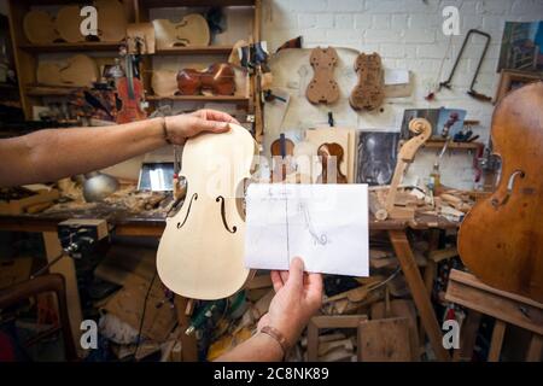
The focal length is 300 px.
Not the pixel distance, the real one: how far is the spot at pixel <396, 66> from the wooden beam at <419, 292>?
4.7 feet.

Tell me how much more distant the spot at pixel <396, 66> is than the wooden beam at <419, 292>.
1.4 feet.

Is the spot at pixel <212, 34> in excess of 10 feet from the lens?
No.

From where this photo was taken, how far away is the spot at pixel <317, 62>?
6.6 feet.

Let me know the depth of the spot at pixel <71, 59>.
6.8 feet.

